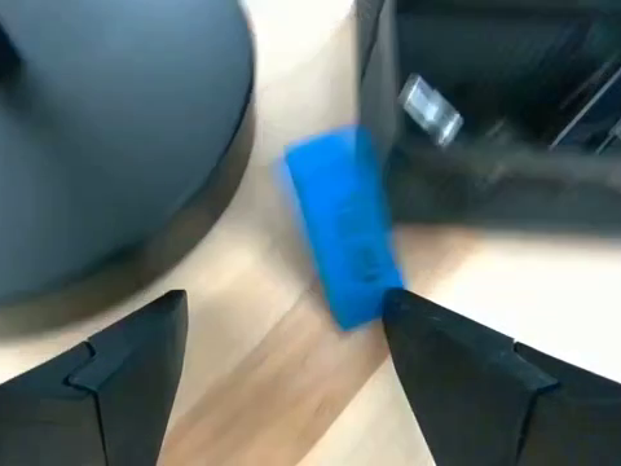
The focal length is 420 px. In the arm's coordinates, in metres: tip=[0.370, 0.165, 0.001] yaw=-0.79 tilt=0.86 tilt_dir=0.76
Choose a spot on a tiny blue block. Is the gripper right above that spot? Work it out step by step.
Tiny blue block: at (343, 244)
Where the gripper would land: (288, 312)
Offset right in the image ≈ 0.012 m
Offset up in the image ≈ 0.012 m
Image right, in the arm's axes = (cos(yaw), sin(yaw)) = (cos(-0.79), sin(-0.79)) = (0.704, -0.710)
Image up, in the arm's axes = (-sin(yaw), cos(yaw)) = (0.710, 0.704)
Move = offset right * image right + offset up * image up = 0.012 * (0.704, -0.710) + 0.012 * (0.710, 0.704) = (0.017, 0.000) m
New position = tip + move = (0.370, 0.165) + (0.017, 0.000) = (0.387, 0.165) m
Length of the move = sqrt(0.017^2 + 0.000^2) = 0.017 m
Lined up (within 0.02 m)? 0.017 < 0.02, so yes
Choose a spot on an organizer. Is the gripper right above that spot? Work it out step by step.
Organizer: at (506, 117)
Where the gripper would land: (288, 312)
Offset right in the image ≈ 0.062 m
Offset up in the image ≈ 0.050 m
Image right, in the arm's axes = (cos(yaw), sin(yaw)) = (cos(-0.79), sin(-0.79)) = (0.704, -0.710)
Image up, in the arm's axes = (-sin(yaw), cos(yaw)) = (0.710, 0.704)
Move = offset right * image right + offset up * image up = 0.062 * (0.704, -0.710) + 0.050 * (0.710, 0.704) = (0.079, -0.009) m
New position = tip + move = (0.370, 0.165) + (0.079, -0.009) = (0.449, 0.156) m
Length of the move = sqrt(0.079^2 + (-0.009)^2) = 0.080 m
Lined up (within 0.02 m)? 0.080 >= 0.02, so no
